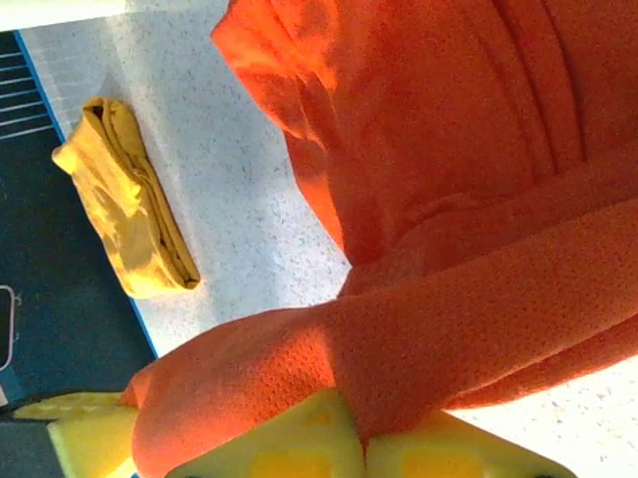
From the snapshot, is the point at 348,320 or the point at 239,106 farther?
the point at 239,106

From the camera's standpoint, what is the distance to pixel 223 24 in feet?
0.933

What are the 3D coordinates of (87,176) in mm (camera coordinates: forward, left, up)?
(611, 260, 71)

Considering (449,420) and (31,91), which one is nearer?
(449,420)

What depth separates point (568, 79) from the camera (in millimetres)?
165

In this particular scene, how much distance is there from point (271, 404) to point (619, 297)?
76 millimetres

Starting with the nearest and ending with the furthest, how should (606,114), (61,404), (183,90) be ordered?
(606,114) < (61,404) < (183,90)

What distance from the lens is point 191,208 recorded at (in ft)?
1.604

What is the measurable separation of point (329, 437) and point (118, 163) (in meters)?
0.487

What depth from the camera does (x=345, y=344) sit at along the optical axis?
0.086 metres

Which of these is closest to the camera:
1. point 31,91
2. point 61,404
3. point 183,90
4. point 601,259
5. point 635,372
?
point 601,259

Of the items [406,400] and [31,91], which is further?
[31,91]

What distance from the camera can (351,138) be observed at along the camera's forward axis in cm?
24.9

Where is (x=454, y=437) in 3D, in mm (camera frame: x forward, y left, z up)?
(72, -19, -27)

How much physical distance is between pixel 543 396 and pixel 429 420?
19.4 centimetres

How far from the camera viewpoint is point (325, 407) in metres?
0.084

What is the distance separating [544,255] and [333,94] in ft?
0.550

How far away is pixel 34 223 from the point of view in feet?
2.568

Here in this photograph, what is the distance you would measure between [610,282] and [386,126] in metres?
0.141

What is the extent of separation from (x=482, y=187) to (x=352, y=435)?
149 millimetres

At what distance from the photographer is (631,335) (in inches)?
5.54

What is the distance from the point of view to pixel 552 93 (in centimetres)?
16.9

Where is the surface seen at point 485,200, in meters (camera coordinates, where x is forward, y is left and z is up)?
(0.201, -0.065, 0.015)
